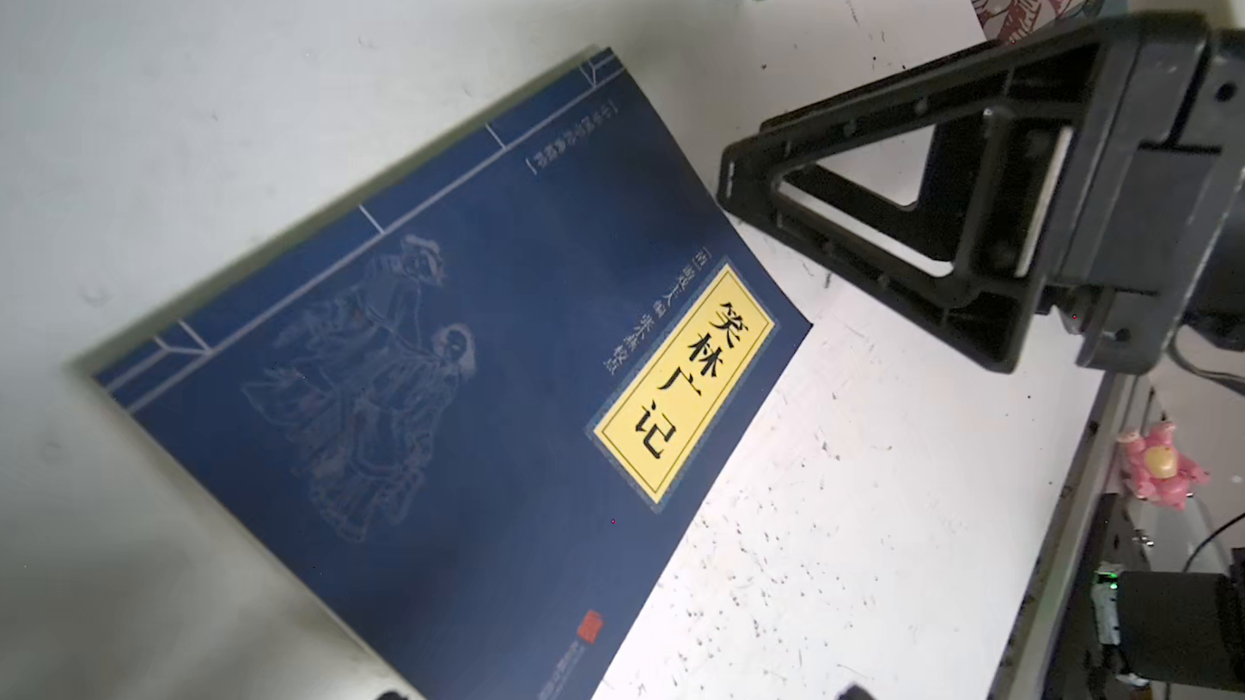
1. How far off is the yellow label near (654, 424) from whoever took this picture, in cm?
About 19.0 cm.
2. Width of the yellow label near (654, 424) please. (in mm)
31 mm or so.
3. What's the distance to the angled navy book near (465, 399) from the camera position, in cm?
The depth is 15.5 cm.
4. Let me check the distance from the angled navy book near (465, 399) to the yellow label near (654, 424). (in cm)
That's roughly 6.4 cm.
